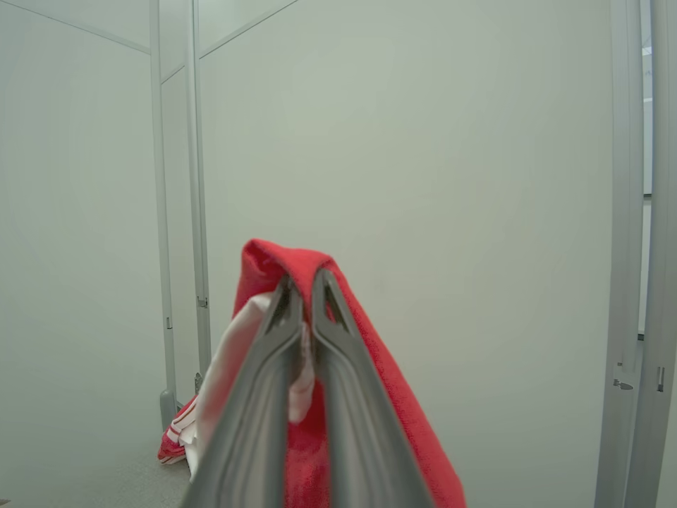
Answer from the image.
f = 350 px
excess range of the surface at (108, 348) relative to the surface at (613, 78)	327 millimetres.
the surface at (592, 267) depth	543 millimetres.
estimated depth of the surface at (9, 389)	666 millimetres.
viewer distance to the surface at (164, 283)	955 millimetres.
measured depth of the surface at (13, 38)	655 millimetres.
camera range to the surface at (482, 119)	600 millimetres.
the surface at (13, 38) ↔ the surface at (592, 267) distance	1190 millimetres.
